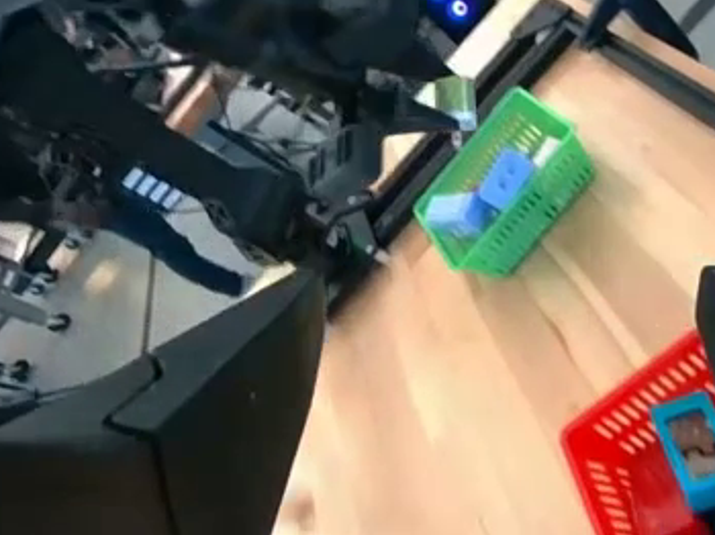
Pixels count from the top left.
To be placed on the red basket seen at <607, 435>, does the red block seen at <671, 527> have to go down or up in the frame? Return JSON.
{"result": "up"}
The red block seen at <671, 527> left or right of gripper? Return JSON.
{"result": "right"}
Centring the red basket seen at <607, 435> horizontally in the frame: does it need to travel right or left? Return JSON.
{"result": "left"}
